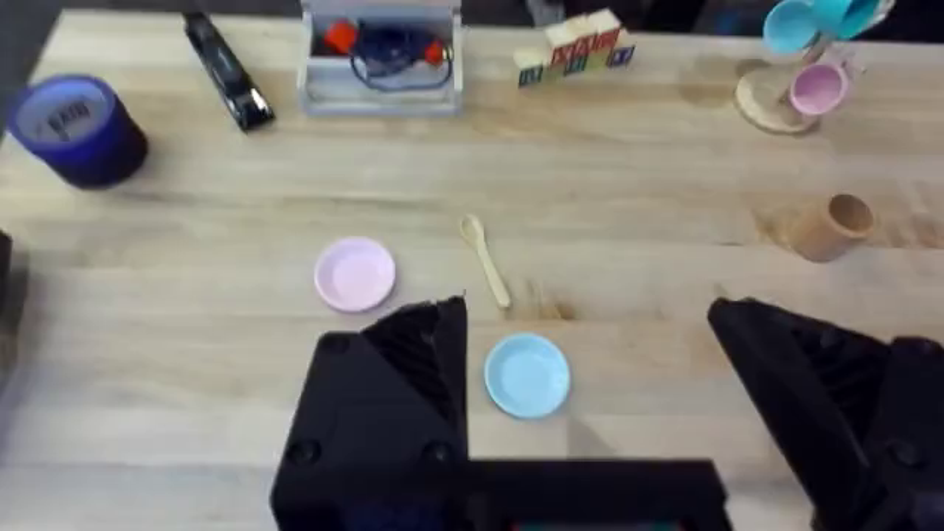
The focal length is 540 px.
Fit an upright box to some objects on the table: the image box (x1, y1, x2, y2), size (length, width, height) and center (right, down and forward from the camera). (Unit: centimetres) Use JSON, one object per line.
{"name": "blue candle jar", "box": [9, 75, 148, 189], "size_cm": [9.7, 9.1, 7.3], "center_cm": [-40.1, -13.4, 55.7]}
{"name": "wooden cup", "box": [788, 193, 876, 263], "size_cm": [6.6, 5.2, 5.9], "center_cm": [37.2, -3.6, 56.1]}
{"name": "black stapler", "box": [184, 13, 274, 133], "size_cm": [17.2, 3.9, 5.8], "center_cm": [-28.8, -23.2, 61.9]}

